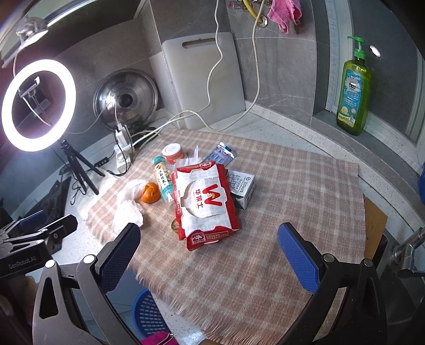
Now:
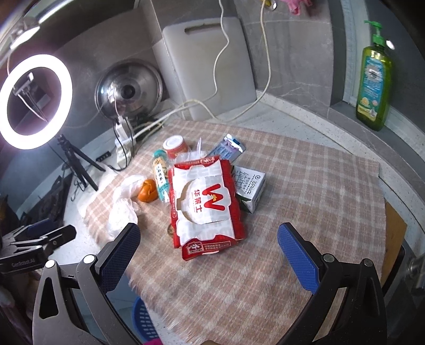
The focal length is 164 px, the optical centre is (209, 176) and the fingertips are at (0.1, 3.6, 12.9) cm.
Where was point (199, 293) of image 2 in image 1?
[203, 279]
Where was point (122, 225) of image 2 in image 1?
[123, 225]
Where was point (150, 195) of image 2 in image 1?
[152, 197]
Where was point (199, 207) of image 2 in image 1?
[200, 204]
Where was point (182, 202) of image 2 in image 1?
[185, 201]
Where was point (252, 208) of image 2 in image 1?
[244, 204]
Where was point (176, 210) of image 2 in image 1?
[180, 207]
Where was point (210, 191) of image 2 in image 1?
[209, 190]
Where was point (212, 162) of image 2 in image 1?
[210, 166]
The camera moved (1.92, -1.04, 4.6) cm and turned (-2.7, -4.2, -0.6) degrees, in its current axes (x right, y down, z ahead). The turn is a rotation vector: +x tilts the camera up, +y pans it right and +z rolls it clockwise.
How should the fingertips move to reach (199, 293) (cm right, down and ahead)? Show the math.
Same point in image 1: (203, 279)
Lens distortion: too large to triangulate
Estimated depth: about 18.5 cm
Right of the camera: about -1.5 cm
Down from the camera: about 16.3 cm
From the fingertips = (right, down, depth) - fingertips = (-1.5, 16.3, 18.5) - (0.1, 3.6, 12.9) = (-1.6, 12.7, 5.6) cm
Between the fingers? no
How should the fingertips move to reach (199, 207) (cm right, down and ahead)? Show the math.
Same point in image 1: (200, 204)
Lens distortion: small
Corrected for the turn = (200, 204) rotated by (2.7, 4.2, 0.6) degrees = (212, 196)
Disparity in x = 212 - 199 = 13 px
Pixels from centre = 212 - 209 = 3 px
Depth = (focal length * move right - pixels from centre * move ahead) / disparity = (164 * 1.92 - 3 * 4.6) / 13 = (314.88 - 13.8) / 13 = 301.08 / 13 = 23.2 cm
Right of the camera = (x - centre x) * depth / focal length = (199 - 209) * 23.2 / 164 = -1.4 cm
Down from the camera = (y - centre y) * depth / focal length = (207 - 176) * 23.2 / 164 = 4.4 cm
From the fingertips = (right, down, depth) - fingertips = (-1.4, 4.4, 23.2) - (0.1, 3.6, 12.9) = (-1.5, 0.8, 10.3) cm
Between the fingers? no
